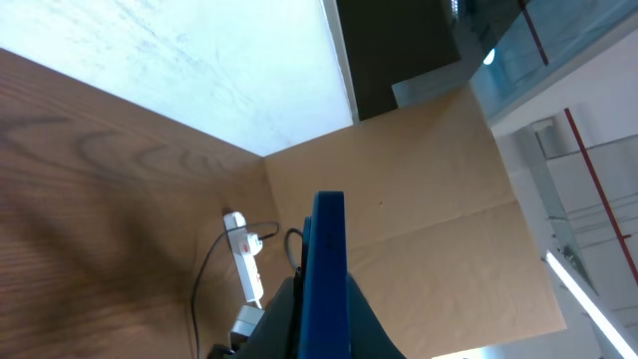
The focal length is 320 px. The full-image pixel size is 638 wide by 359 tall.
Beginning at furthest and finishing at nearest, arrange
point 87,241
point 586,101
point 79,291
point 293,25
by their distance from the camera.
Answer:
point 586,101 → point 293,25 → point 87,241 → point 79,291

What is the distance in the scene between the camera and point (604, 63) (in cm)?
216.9

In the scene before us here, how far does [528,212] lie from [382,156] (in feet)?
9.16

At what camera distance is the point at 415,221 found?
1.06m

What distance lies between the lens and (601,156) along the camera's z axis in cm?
261.3

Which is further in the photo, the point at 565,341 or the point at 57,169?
the point at 565,341

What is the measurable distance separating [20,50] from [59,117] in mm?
79

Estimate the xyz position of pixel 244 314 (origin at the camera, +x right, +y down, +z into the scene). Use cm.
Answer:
(-5.9, 10.4, 24.9)

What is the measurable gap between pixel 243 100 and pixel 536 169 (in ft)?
10.64

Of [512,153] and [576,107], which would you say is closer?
[576,107]

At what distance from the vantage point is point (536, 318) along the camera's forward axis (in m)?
0.96

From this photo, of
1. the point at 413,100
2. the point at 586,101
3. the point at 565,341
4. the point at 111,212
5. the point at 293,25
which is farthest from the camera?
the point at 565,341

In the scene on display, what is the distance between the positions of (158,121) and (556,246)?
3630mm

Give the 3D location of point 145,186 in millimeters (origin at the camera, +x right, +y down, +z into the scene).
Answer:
(-284, 12, 518)

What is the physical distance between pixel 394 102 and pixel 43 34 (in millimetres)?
940

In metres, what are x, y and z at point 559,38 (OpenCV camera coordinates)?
(1.909, -1.133, 2.570)

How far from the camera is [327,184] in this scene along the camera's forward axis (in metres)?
1.13

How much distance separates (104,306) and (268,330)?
41.8 cm

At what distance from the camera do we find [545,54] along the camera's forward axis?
268.5 centimetres

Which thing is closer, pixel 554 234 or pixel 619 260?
pixel 619 260

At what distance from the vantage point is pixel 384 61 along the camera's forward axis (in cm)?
92.7

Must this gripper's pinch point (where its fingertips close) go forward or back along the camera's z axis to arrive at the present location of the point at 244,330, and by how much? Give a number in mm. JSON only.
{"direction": "forward", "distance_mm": 145}

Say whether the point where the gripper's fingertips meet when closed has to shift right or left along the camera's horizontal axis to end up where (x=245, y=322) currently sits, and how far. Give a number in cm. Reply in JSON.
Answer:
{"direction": "left", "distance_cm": 5.6}

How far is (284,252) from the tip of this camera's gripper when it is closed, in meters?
1.04

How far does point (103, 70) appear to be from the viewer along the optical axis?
446 mm

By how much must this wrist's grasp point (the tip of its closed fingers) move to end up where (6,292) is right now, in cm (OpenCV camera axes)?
(-28.4, 6.9, 19.6)

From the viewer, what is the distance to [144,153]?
1.780 feet
